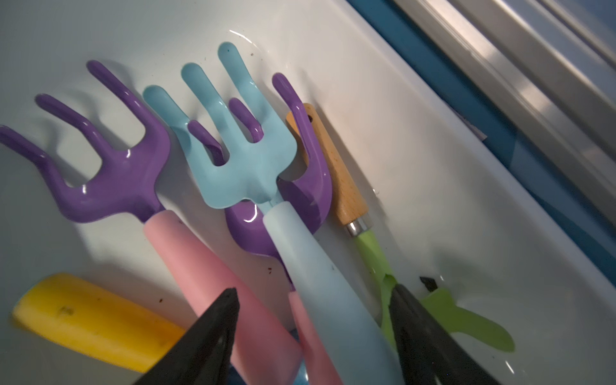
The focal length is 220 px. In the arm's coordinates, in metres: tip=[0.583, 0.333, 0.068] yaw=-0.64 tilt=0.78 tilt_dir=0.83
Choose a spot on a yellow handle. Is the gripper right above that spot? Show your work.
Yellow handle: pixel (90, 320)
Where the gripper would land: (307, 309)
Error right in the image ≈ -0.105 m
Error up in the image ≈ -0.007 m
Image right, in the arm's axes = (cos(yaw), sin(yaw)) = (cos(-0.64), sin(-0.64)) = (0.802, -0.597)
Image up, in the arm's axes = (-sin(yaw), cos(yaw)) = (0.597, 0.802)
Move = error right × image right + error up × image up = -0.105 × (0.802, -0.597) + (-0.007) × (0.597, 0.802) = (-0.088, 0.057) m
New position = tip + move = (0.583, 0.333) + (-0.088, 0.057) = (0.495, 0.390) m
Length of the move = √((-0.088)² + 0.057²) = 0.105 m
Lined up (within 0.02 m)? 0.105 ≥ 0.02, so no
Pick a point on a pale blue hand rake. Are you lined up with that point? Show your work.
Pale blue hand rake: pixel (240, 167)
Where the gripper would land: (307, 309)
Error right in the image ≈ -0.041 m
Error up in the image ≈ 0.070 m
Image right, in the arm's axes = (cos(yaw), sin(yaw)) = (cos(-0.64), sin(-0.64)) = (0.802, -0.597)
Image up, in the arm's axes = (-sin(yaw), cos(yaw)) = (0.597, 0.802)
Move = error right × image right + error up × image up = -0.041 × (0.802, -0.597) + 0.070 × (0.597, 0.802) = (0.009, 0.081) m
New position = tip + move = (0.583, 0.333) + (0.009, 0.081) = (0.592, 0.414) m
Length of the move = √(0.009² + 0.081²) = 0.081 m
Lined up (within 0.02 m)? 0.081 ≥ 0.02, so no
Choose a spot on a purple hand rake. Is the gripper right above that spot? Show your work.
Purple hand rake: pixel (110, 180)
Where the gripper would land: (307, 309)
Error right in the image ≈ -0.113 m
Error up in the image ≈ 0.060 m
Image right, in the arm's axes = (cos(yaw), sin(yaw)) = (cos(-0.64), sin(-0.64)) = (0.802, -0.597)
Image up, in the arm's axes = (-sin(yaw), cos(yaw)) = (0.597, 0.802)
Move = error right × image right + error up × image up = -0.113 × (0.802, -0.597) + 0.060 × (0.597, 0.802) = (-0.055, 0.116) m
New position = tip + move = (0.583, 0.333) + (-0.055, 0.116) = (0.528, 0.449) m
Length of the move = √((-0.055)² + 0.116²) = 0.128 m
Lined up (within 0.02 m)? 0.128 ≥ 0.02, so no
